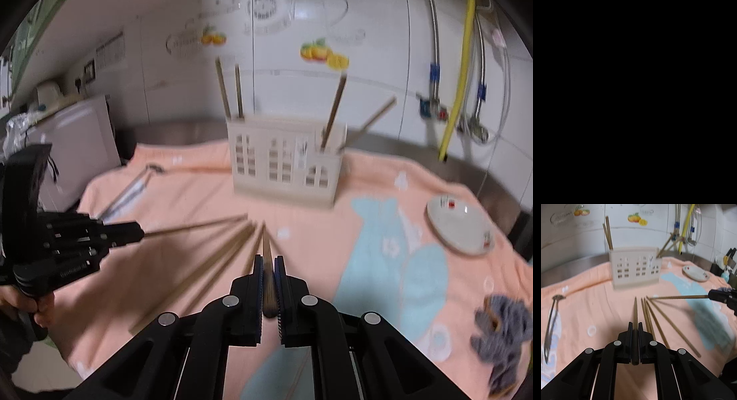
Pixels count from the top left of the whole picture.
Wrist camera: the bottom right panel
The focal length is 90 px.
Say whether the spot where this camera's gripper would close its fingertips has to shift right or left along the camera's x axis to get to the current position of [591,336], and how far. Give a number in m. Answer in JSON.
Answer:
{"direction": "left", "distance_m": 0.104}

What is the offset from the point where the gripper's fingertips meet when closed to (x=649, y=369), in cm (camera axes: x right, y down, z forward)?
(2.5, 9.3, 0.9)

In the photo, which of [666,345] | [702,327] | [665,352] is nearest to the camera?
[665,352]

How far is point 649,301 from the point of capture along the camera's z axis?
288mm

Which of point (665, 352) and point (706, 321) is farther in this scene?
point (706, 321)

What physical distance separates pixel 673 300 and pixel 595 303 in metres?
0.249

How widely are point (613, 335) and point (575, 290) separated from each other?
239 mm

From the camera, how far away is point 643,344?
0.073 metres

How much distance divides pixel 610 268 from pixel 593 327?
24.6cm

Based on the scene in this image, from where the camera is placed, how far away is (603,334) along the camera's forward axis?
18.9 cm

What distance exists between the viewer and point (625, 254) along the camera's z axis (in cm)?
24.7

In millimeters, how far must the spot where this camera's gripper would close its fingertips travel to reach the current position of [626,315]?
110

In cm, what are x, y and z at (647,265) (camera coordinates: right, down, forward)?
(2.8, -12.5, 29.8)

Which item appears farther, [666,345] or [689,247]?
[689,247]

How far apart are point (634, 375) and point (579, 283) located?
0.347 metres

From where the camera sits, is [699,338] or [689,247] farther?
[689,247]

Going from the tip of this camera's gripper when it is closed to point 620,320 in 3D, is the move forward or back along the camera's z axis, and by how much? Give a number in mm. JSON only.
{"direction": "forward", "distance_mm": 94}

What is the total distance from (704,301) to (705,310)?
52 millimetres

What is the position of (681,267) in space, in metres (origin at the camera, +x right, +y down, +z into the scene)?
(0.273, -0.220, 0.519)

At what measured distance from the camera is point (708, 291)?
0.362 meters

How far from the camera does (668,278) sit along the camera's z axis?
16.66 inches

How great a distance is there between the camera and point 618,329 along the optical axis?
0.205m

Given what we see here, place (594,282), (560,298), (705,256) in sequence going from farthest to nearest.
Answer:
(705,256)
(594,282)
(560,298)

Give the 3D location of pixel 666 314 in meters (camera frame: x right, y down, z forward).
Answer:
(0.078, 0.034, 0.250)

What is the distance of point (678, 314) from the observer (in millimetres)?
250

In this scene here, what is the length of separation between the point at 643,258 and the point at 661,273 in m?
0.211

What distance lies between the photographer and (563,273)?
26.6cm
